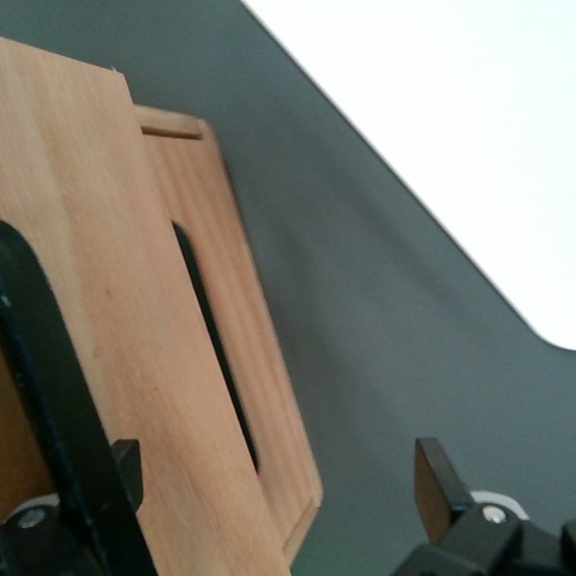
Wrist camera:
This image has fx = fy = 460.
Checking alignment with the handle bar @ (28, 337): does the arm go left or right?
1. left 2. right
1.
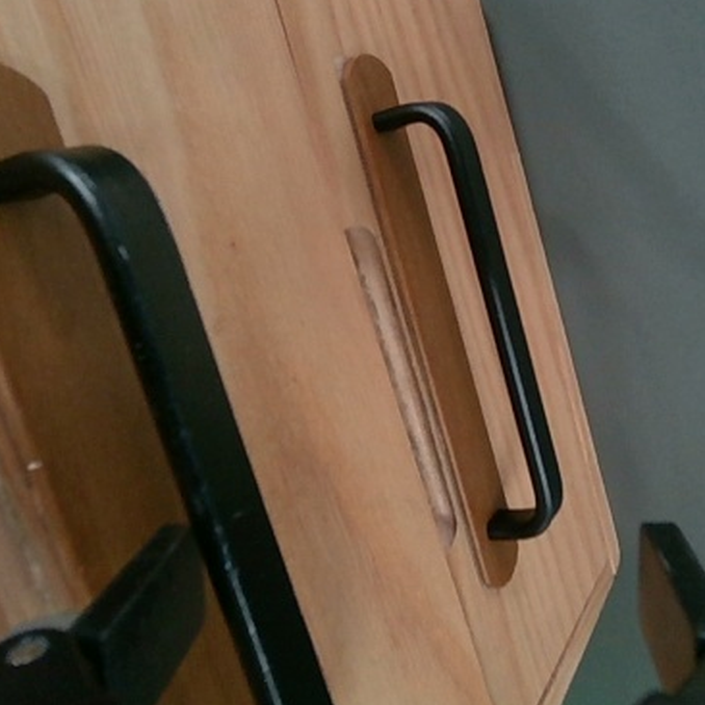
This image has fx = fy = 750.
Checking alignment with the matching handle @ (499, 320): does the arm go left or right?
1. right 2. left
1.
